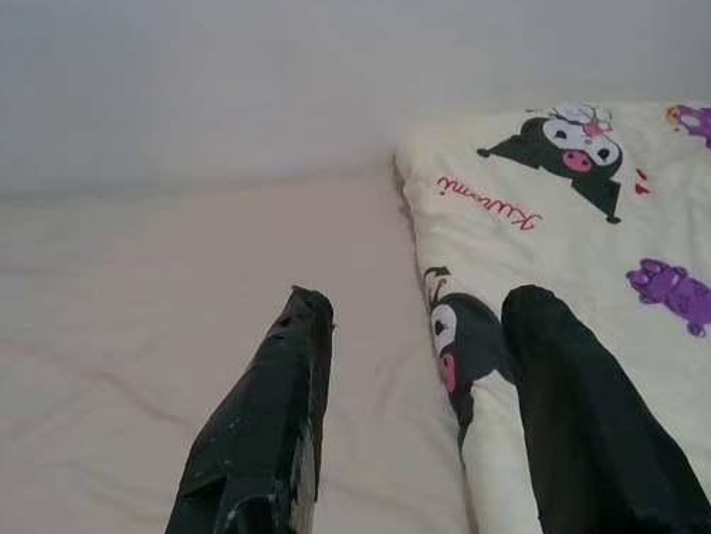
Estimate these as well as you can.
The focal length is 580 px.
(1) Is the spot at 579,41 more distant from the camera than 1800mm?
Solution: No.
(2) Between the spot at 456,189 and the spot at 122,179, what's the distance?
Solution: My estimate is 533mm.
(3) Determine the distance from the spot at 9,161 to the spot at 102,473.
Solution: I get 576mm.
(4) Does the spot at 122,179 sit beyond the 680mm mark from the camera?
Solution: Yes.
(5) what depth is the spot at 9,161 at
Solution: 886mm from the camera.
(6) Estimate the true distance between the spot at 579,41 and the spot at 246,154.
Solution: Best guess: 545mm.
(7) What's the camera's distance to the spot at 102,473?
Solution: Maybe 547mm.
